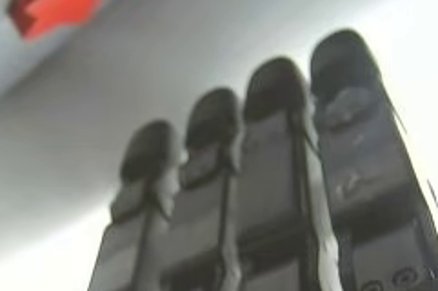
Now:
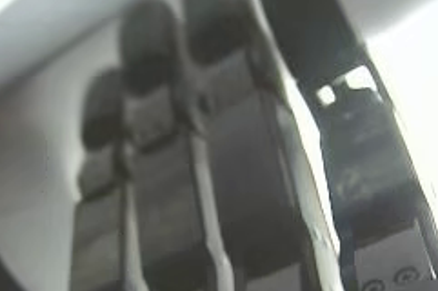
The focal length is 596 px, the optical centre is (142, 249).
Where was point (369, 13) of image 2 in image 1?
hidden
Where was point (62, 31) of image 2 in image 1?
out of view
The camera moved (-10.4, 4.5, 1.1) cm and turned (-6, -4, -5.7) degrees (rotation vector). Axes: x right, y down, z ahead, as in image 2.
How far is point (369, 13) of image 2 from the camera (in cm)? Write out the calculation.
Match in image 1: hidden, so can't triangulate
Depth ≈ 34.2 cm
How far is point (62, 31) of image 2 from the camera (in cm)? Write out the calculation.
Match in image 1: out of view, so can't triangulate
Depth ≈ 38.9 cm
